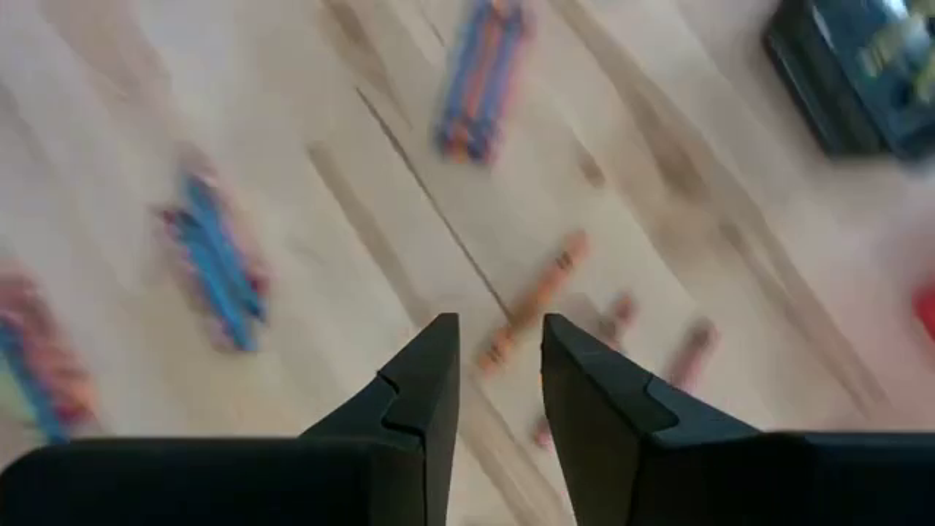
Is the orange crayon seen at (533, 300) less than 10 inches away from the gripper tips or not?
yes
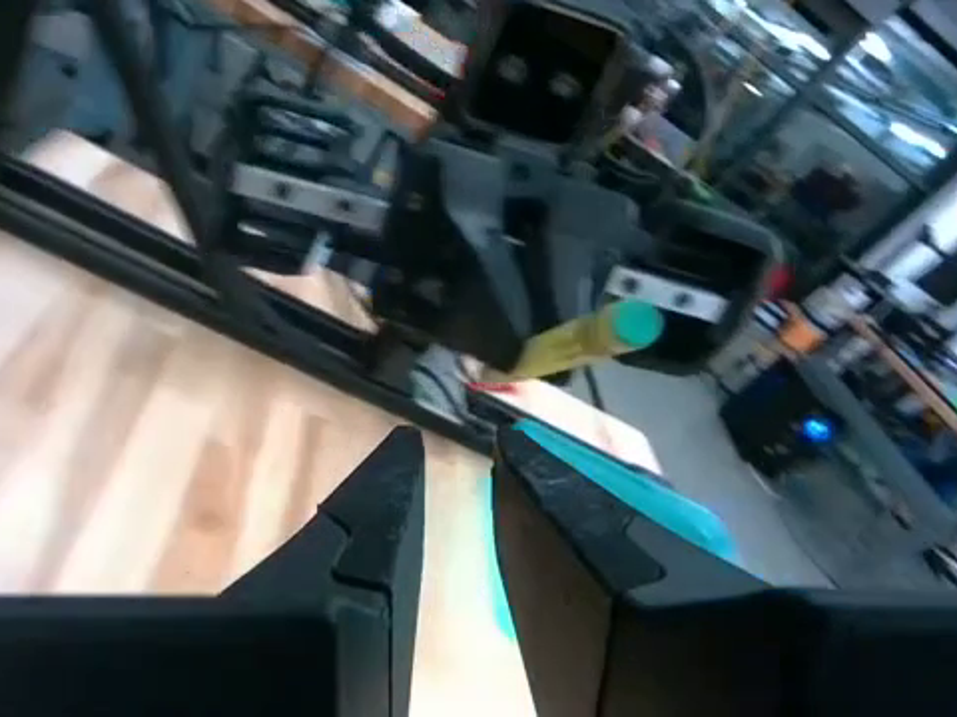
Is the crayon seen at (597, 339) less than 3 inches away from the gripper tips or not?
yes
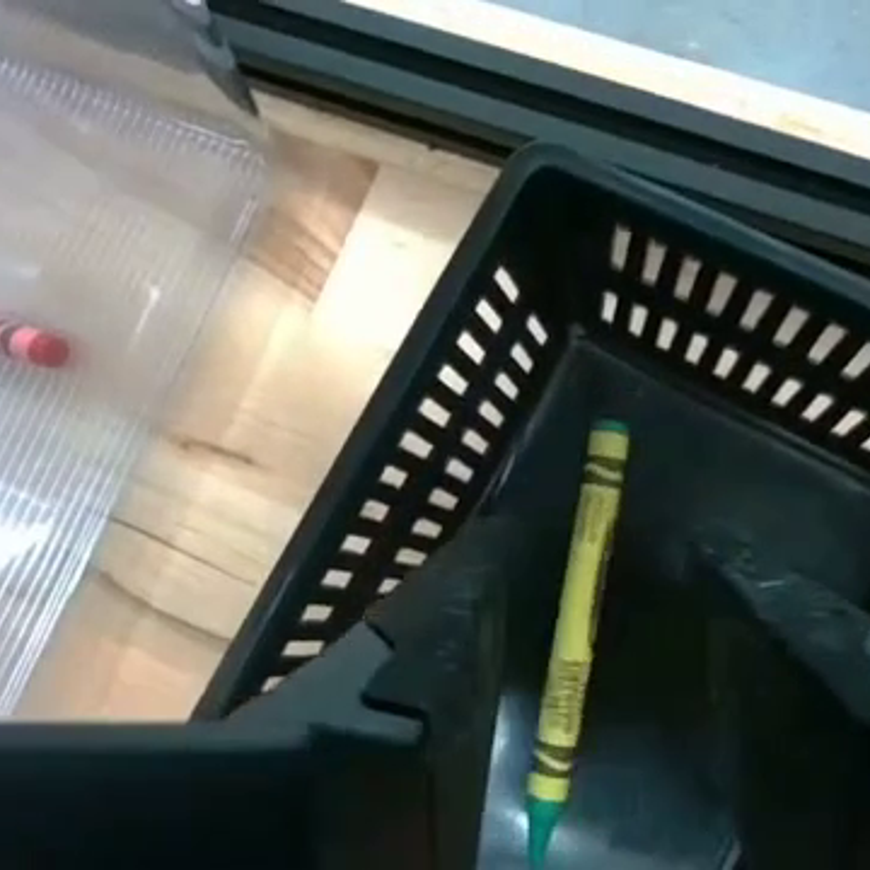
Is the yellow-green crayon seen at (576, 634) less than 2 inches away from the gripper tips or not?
no
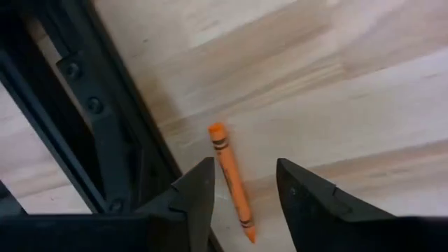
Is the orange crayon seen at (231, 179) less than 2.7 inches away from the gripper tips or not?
yes
